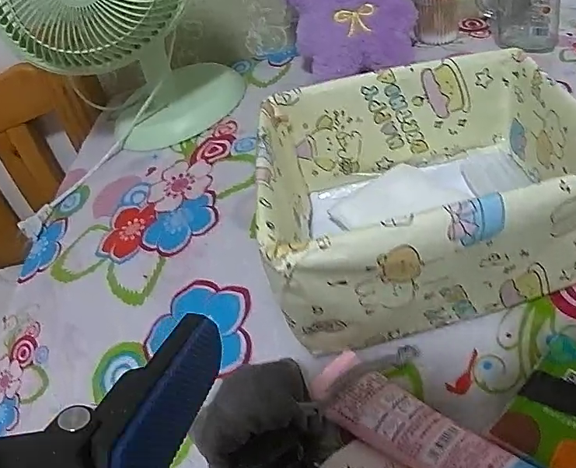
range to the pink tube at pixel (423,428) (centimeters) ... 21.5
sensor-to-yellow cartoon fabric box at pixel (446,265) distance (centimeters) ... 22.1
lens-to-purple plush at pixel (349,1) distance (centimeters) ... 46.5
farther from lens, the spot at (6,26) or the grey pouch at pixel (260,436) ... spot at (6,26)
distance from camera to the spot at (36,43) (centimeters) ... 39.1
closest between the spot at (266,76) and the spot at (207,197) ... spot at (207,197)
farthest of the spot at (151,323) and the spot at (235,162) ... spot at (235,162)
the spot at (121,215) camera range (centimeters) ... 45.1
